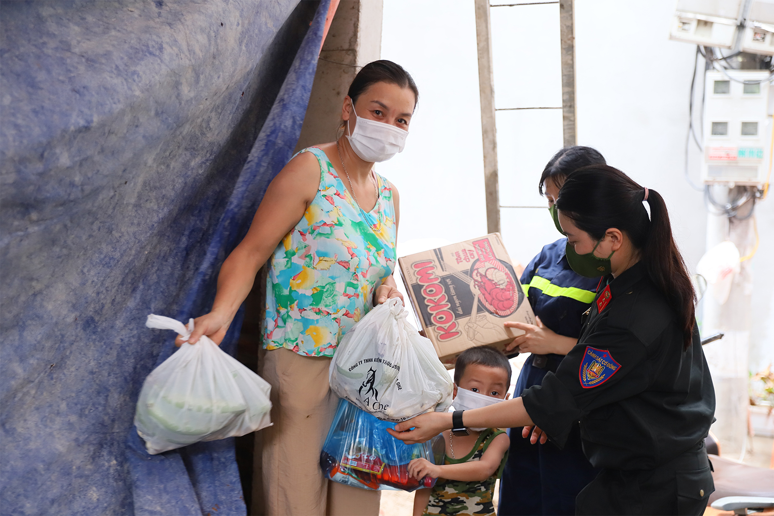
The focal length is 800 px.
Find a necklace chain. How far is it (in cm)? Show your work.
Location: (350, 180)
Endpoints: (336, 140), (377, 201)
Size in the image = √((377 - 336)² + (201 - 140)²) = 73 px
Real size ≈ 16.7 cm
Depth = focal length · real size / size in the image = 800 · 16.7 / 73 = 183.0 cm
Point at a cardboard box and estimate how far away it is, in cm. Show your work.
Location: (466, 295)
Endpoints: (404, 256), (523, 332)
Size in the image = √((523 - 404)² + (332 - 256)²) = 141 px
Real size ≈ 33.7 cm
Depth = focal length · real size / size in the image = 800 · 33.7 / 141 = 191.2 cm
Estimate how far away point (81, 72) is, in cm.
127.1
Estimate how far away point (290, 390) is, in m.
1.677
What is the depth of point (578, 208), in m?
1.594
